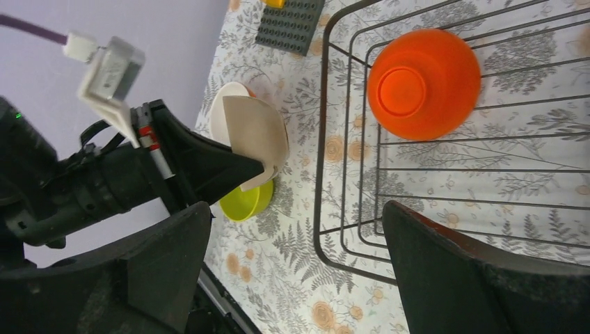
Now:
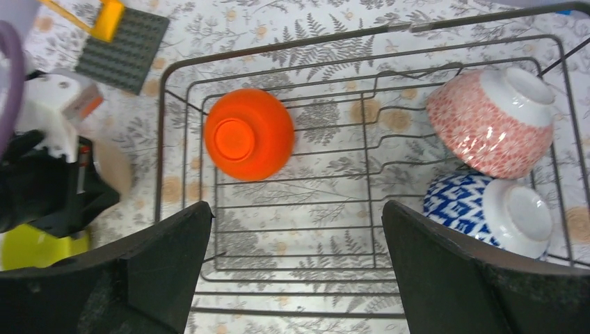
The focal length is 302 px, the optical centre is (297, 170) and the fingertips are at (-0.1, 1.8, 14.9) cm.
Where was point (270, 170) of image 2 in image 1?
[444, 128]
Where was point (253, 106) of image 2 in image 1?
[426, 51]
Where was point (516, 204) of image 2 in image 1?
out of view
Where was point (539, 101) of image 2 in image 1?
out of view
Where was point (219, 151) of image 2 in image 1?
[383, 106]
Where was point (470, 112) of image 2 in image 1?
out of view
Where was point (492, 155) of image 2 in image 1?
out of view
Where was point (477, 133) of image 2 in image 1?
out of view
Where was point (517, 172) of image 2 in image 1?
out of view
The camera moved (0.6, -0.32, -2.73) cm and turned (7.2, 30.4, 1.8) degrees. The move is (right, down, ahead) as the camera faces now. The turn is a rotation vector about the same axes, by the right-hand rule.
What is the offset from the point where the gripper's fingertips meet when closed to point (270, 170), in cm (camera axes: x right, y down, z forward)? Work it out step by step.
Match in image 1: (444, 128)
Lens distortion: small
Corrected for the turn = (444, 128) rotated by (-7.2, -30.4, -1.8) degrees = (272, 168)
Parallax in x = 272 − 270 = 2 px, too small to triangulate
Depth ≈ 35.2 cm
Right of the camera = (x − centre x) × depth ÷ focal length = (270 − 297) × 35.2 ÷ 302 = -3.1 cm
Down from the camera = (y − centre y) × depth ÷ focal length = (170 − 170) × 35.2 ÷ 302 = 0.0 cm
Offset = (right, down, depth) − fingertips = (-3.1, 0.0, 35.2) − (-0.1, 1.8, 14.9) = (-3.0, -1.8, 20.3) cm
Between the fingers? no
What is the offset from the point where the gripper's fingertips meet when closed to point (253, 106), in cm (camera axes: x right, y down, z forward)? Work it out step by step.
Match in image 1: (426, 51)
Lens distortion: small
Corrected for the turn = (426, 51) rotated by (-7.2, -30.4, -1.8) degrees = (254, 99)
Parallax in y = 99 − 106 = -7 px, too small to triangulate
Depth ≈ 32.7 cm
Right of the camera = (x − centre x) × depth ÷ focal length = (253 − 297) × 32.7 ÷ 302 = -4.8 cm
Down from the camera = (y − centre y) × depth ÷ focal length = (106 − 170) × 32.7 ÷ 302 = -6.9 cm
Offset = (right, down, depth) − fingertips = (-4.8, -6.9, 32.7) − (-0.1, 1.8, 14.9) = (-4.7, -8.7, 17.8) cm
Between the fingers? no
